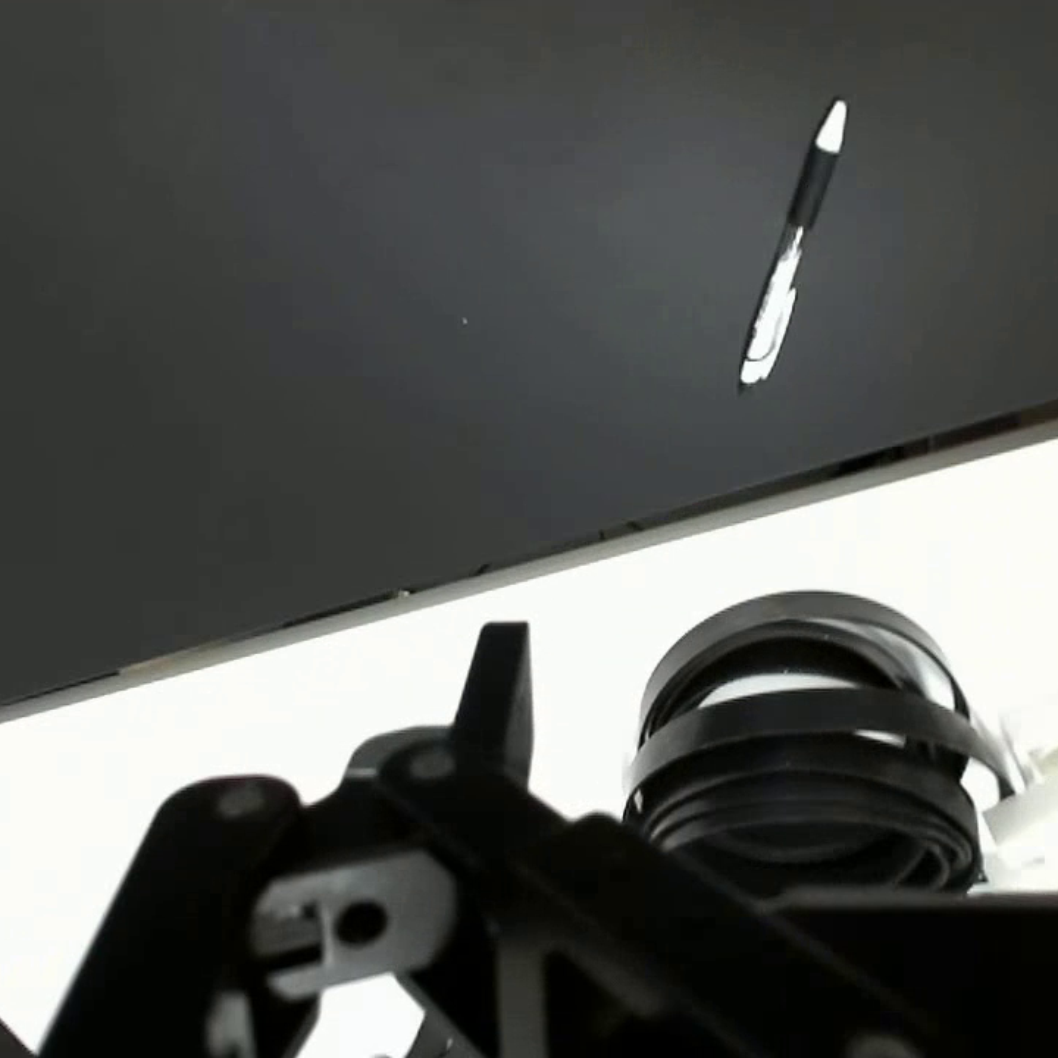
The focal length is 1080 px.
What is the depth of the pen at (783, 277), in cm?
48.5
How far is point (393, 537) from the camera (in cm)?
57.1
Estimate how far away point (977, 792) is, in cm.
65.5
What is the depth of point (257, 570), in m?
0.579
